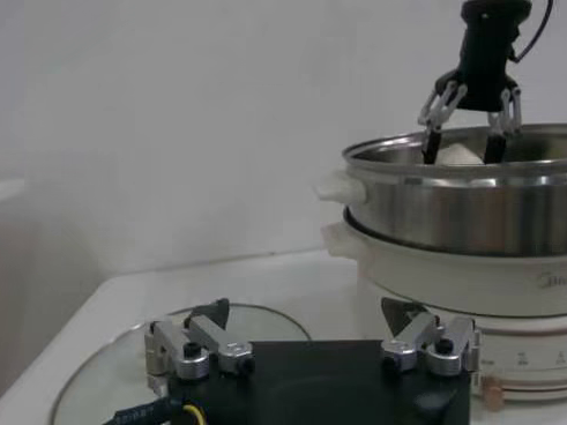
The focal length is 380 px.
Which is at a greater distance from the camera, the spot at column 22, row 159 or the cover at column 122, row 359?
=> the spot at column 22, row 159
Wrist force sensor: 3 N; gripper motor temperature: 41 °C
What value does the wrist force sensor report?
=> The wrist force sensor reports 3 N.
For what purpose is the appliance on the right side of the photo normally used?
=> It is normally used for cooking or steaming food.
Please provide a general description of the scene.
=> A white surface stands against a plain, pale wall, with a clear round lid lying on the left and a stacked cooking appliance on the right. A dark robotic gripper with metallic linkages reaches into the top of the appliance, where a pale item is visible between its fingers. Part of another gripper, with a black body and metal joints, occupies the bottom of the view.
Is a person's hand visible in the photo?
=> No, no person's hand is visible in the photo.
